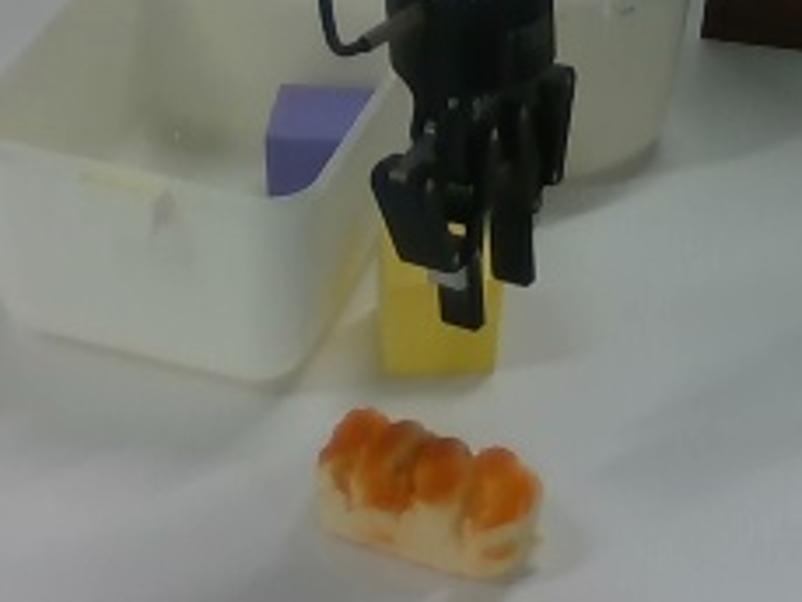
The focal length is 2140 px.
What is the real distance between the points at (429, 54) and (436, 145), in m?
0.041
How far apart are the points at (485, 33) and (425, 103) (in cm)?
4.5
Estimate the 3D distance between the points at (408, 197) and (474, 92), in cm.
5.4
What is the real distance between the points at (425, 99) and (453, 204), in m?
0.058
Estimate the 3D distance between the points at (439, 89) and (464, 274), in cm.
9.8
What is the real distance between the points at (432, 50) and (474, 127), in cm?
4.7
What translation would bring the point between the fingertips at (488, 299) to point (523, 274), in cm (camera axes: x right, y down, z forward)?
1.6, -1.1, 1.0
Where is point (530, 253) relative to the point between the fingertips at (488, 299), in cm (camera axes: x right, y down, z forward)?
2.0, -2.1, 0.3
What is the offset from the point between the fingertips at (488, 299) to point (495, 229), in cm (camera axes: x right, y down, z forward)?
0.3, -3.3, 0.7
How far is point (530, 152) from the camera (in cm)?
98.3
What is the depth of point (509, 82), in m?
0.924
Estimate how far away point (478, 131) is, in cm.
94.8
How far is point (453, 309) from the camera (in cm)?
98.5
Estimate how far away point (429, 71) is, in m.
0.922
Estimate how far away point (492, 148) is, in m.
0.947
